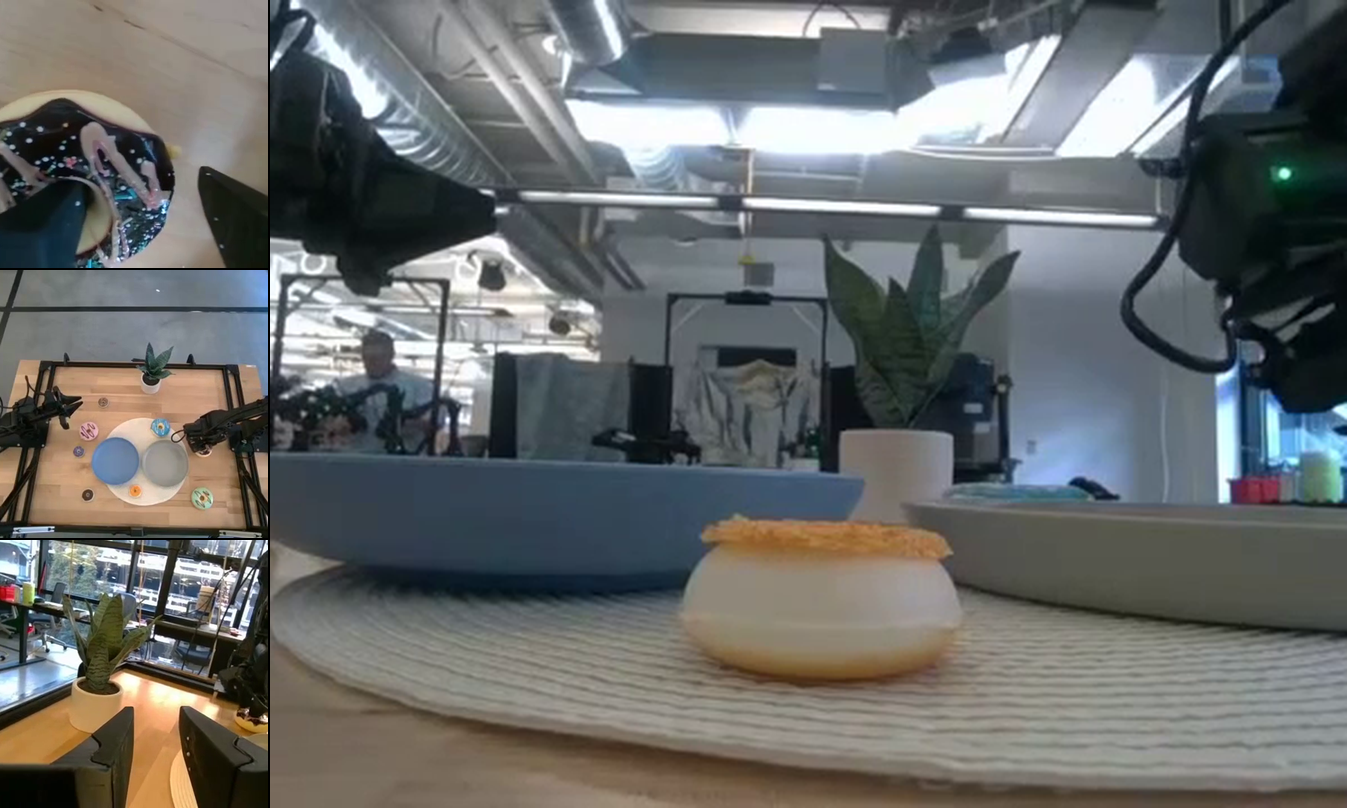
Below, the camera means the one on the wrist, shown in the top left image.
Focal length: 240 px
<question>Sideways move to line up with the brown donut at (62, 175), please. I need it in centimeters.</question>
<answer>Best guess: 3.2 cm to the left.</answer>
